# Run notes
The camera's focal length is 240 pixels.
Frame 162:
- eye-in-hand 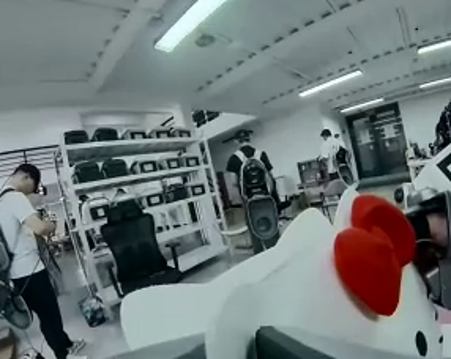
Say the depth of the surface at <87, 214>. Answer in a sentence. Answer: Along the camera's viewing axis, the surface at <87, 214> is 242 cm out.
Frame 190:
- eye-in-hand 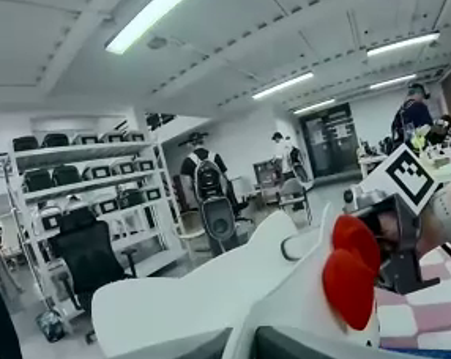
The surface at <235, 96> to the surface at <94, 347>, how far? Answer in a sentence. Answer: Taking depth into account, the surface at <235, 96> and the surface at <94, 347> are 508 cm apart.
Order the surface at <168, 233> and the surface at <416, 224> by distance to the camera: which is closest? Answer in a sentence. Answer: Between the surface at <168, 233> and the surface at <416, 224>, the one more in the foreground is the surface at <416, 224>.
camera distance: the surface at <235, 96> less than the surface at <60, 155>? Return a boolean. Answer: false
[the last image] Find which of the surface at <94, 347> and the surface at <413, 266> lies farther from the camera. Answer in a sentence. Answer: Between the surface at <94, 347> and the surface at <413, 266>, the object deeper in the scene is the surface at <94, 347>.
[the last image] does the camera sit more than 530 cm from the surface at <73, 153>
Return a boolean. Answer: false
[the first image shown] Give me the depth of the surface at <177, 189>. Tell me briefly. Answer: The surface at <177, 189> sits 326 cm from the camera.
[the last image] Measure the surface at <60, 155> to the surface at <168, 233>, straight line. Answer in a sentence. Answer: The real-world distance between the surface at <60, 155> and the surface at <168, 233> is approximately 203 cm.
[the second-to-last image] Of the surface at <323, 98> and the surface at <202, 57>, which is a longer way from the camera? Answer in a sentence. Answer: Of the surface at <323, 98> and the surface at <202, 57>, the more remote from the camera is the surface at <323, 98>.
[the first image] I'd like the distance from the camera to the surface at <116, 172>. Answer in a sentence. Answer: The z-distance from the camera to the surface at <116, 172> is 267 cm.
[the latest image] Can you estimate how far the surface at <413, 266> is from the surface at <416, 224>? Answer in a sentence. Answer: The surface at <416, 224> and the surface at <413, 266> sit about 5 cm from each other.
